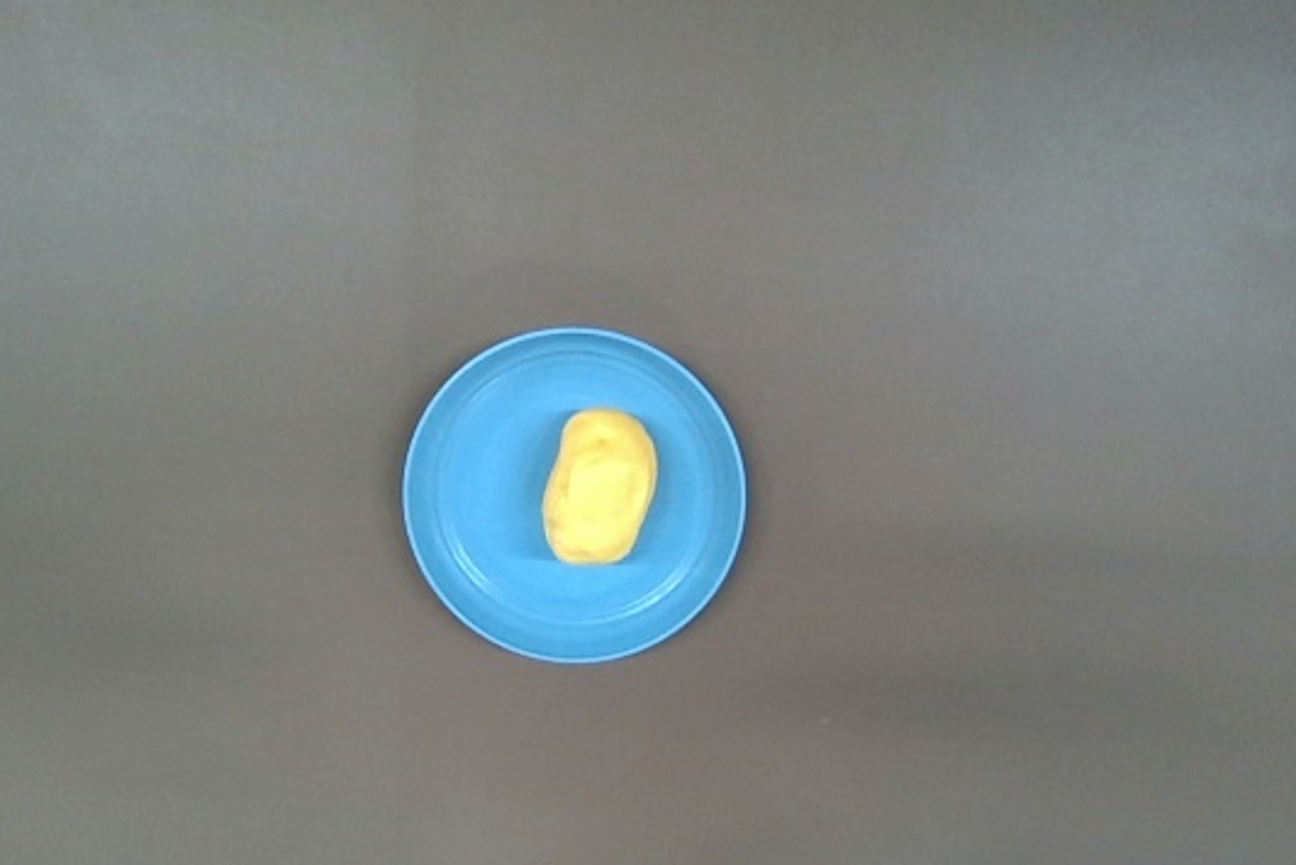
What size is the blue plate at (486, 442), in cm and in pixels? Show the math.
True size ≈ 19.7 cm
Edges: (405, 495), (744, 495)
Size in the image = 744 - 405 = 339 px
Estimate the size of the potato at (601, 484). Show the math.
True size ≈ 8.7 cm
Edges: (578, 563), (623, 414)
Size in the image = √((623 - 578)² + (563 - 414)²) = 156 px
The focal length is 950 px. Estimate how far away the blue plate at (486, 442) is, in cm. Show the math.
Depth = focal length · true size / size in the image = 950 · 19.7 / 339 = 55.2 cm
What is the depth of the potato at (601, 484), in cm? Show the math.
Depth = focal length · true size / size in the image = 950 · 8.7 / 156 = 53.0 cm
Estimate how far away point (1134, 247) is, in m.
0.530
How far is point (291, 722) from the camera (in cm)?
60.7
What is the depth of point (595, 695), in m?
0.602
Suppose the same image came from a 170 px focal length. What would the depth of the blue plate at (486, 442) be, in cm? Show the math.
Depth = focal length · true size / size in the image = 170 · 19.7 / 339 = 9.9 cm
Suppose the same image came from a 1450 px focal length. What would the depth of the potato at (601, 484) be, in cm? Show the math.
Depth = focal length · true size / size in the image = 1450 · 8.7 / 156 = 80.9 cm
